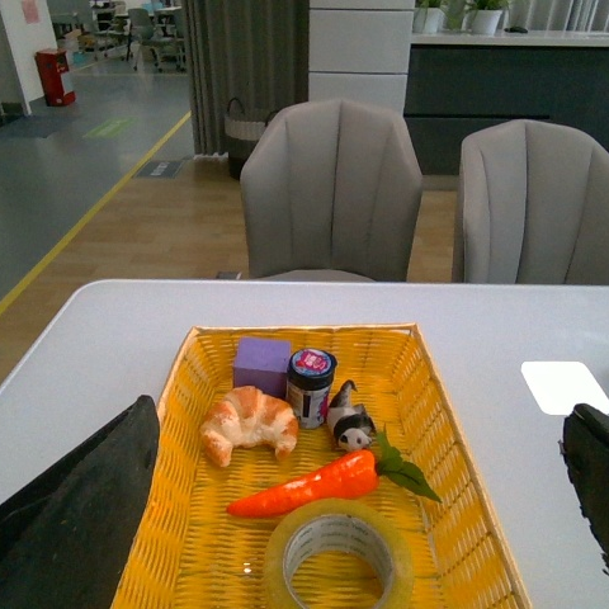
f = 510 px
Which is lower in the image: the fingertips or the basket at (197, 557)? The basket at (197, 557).
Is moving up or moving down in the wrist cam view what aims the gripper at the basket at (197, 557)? Down.
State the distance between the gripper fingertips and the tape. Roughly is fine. 34cm.
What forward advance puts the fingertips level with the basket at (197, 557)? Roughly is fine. 18cm.
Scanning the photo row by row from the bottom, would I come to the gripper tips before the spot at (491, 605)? No.
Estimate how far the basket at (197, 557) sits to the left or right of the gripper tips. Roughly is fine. Left 10cm.
